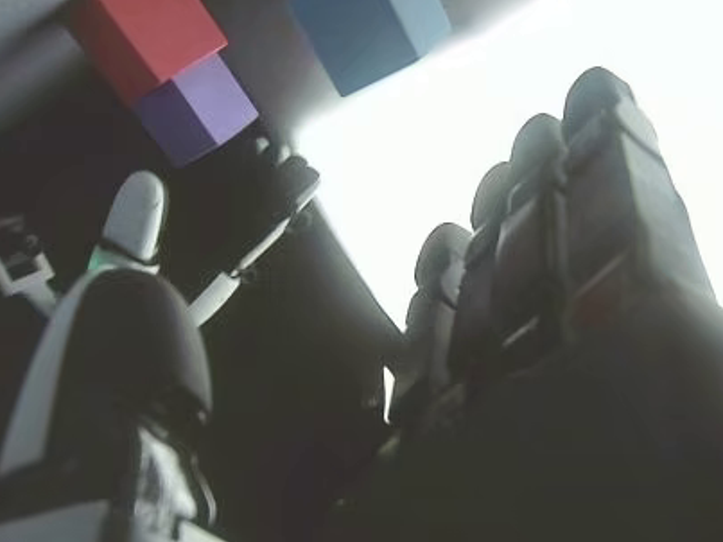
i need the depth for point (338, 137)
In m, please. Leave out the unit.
0.668

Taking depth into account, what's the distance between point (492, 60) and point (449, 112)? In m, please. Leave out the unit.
0.071

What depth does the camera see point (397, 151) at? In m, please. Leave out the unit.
0.634

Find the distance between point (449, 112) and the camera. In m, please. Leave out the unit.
0.570

